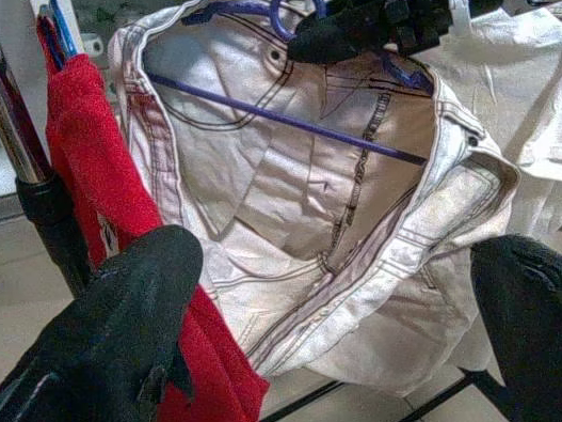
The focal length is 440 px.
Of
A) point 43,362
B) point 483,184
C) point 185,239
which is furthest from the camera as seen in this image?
point 483,184

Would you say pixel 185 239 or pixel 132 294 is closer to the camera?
pixel 132 294

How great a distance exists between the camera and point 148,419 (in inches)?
2.90

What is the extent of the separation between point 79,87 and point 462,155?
0.248 metres

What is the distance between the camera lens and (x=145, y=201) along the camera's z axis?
23.3cm

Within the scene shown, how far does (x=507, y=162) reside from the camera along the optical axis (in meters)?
0.311

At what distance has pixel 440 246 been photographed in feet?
1.061

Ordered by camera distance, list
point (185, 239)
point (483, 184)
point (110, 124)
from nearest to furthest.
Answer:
point (185, 239) < point (110, 124) < point (483, 184)

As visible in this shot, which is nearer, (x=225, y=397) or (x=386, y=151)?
(x=225, y=397)

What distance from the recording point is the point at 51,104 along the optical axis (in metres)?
0.253

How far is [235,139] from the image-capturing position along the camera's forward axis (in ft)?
1.326

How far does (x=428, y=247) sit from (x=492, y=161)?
0.261 ft

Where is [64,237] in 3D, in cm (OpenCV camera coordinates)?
(-17.9, 2.2, 36.4)

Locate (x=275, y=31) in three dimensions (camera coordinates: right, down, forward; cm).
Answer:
(-0.4, -14.2, 34.3)

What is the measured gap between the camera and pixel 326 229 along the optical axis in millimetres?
411

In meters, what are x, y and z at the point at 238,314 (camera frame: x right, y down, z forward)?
(-0.038, 0.093, 0.390)

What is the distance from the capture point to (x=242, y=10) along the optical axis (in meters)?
0.339

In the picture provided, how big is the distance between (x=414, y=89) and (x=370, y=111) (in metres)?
0.044

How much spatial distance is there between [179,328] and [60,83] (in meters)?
0.210

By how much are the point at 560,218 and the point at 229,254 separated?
13.05 inches

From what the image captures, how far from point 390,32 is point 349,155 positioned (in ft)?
0.396

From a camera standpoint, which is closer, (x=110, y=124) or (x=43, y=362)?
(x=43, y=362)

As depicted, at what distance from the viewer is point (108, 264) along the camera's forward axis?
0.082 metres
